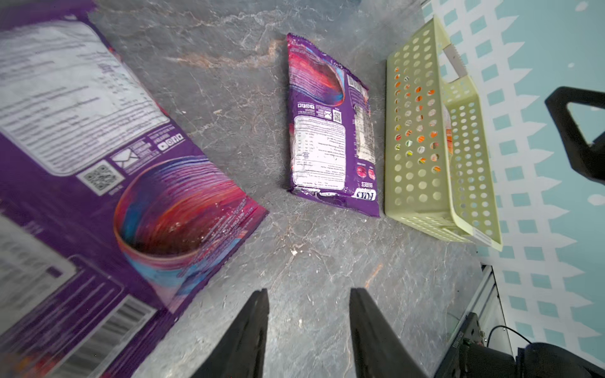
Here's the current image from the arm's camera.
The distance between the lens and point 342,151 is 9 inches.
How much farther point 205,14 is than point 242,342 from the camera: 4 inches.
Seen from the camera, of point 430,22 and point 121,242 the further one is point 430,22.
The distance between the camera and point 478,157 comes out to 15 inches.
The z-distance from the camera to point 482,148 is 15 inches.
The actual distance between point 478,157 and point 242,342 is close to 19 inches.
